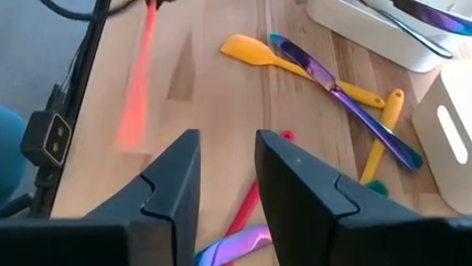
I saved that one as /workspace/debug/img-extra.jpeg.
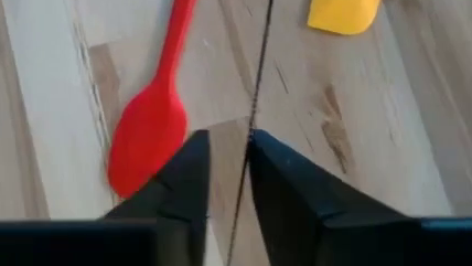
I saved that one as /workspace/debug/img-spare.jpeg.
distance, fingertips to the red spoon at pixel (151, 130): 0.10 m
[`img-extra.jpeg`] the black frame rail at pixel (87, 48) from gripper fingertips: 0.41 m
